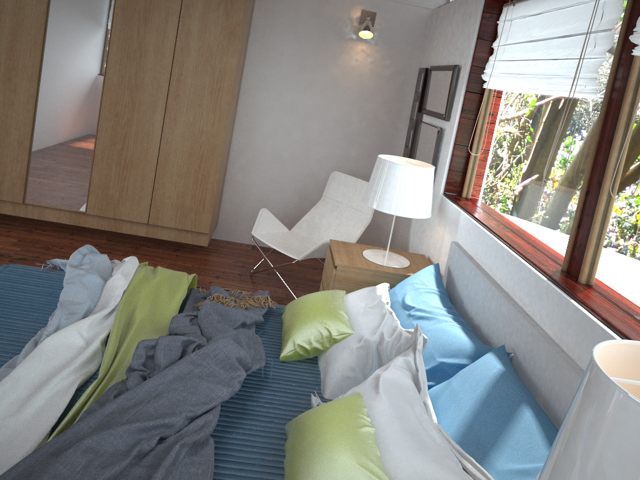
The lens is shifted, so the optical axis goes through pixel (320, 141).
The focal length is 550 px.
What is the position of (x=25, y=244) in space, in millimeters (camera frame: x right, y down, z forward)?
(-2007, 706, 3715)

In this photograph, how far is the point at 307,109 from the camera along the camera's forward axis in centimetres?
447

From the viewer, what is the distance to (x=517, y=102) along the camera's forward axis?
9.32 ft

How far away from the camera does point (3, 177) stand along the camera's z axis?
382cm

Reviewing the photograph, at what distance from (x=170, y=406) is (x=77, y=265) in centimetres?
127

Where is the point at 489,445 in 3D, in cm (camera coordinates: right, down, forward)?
(50, 91, 162)

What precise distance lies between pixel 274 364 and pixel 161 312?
537 millimetres

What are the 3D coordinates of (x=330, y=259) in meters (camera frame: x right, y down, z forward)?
(0.06, 0.69, 3.15)

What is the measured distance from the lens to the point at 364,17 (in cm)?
439

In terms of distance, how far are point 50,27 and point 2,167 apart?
1.04m

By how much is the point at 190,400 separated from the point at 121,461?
12.6 inches

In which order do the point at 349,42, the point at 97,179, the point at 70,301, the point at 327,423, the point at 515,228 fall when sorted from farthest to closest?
1. the point at 349,42
2. the point at 97,179
3. the point at 515,228
4. the point at 70,301
5. the point at 327,423

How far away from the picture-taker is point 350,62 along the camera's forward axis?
175 inches

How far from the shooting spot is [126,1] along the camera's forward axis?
3.72m

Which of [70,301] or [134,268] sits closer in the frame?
[70,301]

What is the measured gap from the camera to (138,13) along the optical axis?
3726mm

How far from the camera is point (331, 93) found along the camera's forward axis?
446 cm

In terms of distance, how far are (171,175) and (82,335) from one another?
1886mm

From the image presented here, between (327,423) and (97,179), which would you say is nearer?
(327,423)

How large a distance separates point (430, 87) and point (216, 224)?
6.63 feet

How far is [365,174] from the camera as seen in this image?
15.0ft

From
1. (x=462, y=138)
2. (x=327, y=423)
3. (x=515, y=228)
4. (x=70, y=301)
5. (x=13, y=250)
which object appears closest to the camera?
(x=327, y=423)
